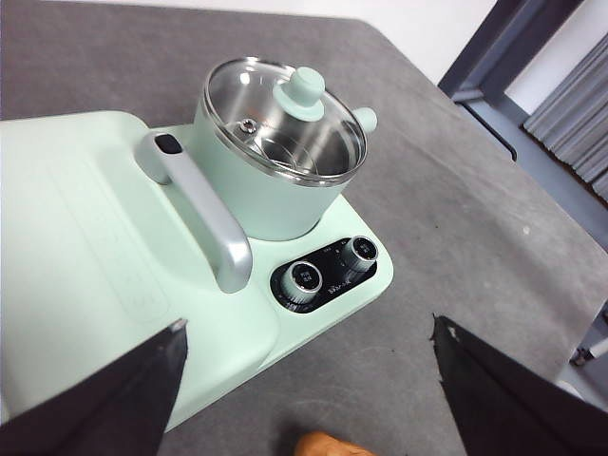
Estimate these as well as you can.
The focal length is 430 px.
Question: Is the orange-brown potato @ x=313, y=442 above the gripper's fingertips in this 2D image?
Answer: No.

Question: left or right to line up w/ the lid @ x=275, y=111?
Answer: Relative to my fingers, the lid @ x=275, y=111 is on my left.

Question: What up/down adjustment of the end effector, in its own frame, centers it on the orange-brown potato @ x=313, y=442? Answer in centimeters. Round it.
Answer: In the tool frame, the vertical correction needed to align with the orange-brown potato @ x=313, y=442 is 20 centimeters down.

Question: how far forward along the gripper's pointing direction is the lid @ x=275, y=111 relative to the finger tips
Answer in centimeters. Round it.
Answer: Depth-wise, along the approach, the lid @ x=275, y=111 lies in front of the fingers by 28 centimeters.

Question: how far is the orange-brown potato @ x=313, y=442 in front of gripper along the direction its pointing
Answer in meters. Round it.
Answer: The along-axis distance from the fingertips to the orange-brown potato @ x=313, y=442 works out to 0.15 meters.

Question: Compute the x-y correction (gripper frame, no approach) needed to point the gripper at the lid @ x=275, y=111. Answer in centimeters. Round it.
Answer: The in-plane displacement from the gripper axis to the lid @ x=275, y=111 amounts to 3 centimeters left and 4 centimeters up.

